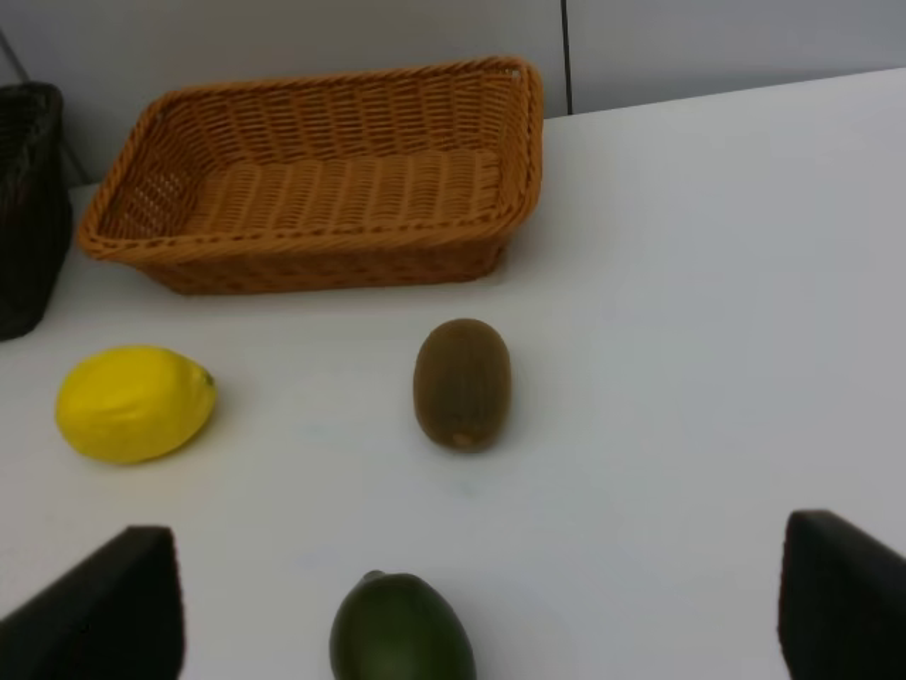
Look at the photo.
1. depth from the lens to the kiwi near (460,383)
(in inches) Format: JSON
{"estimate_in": 17.5}
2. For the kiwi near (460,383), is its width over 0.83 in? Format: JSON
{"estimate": true}
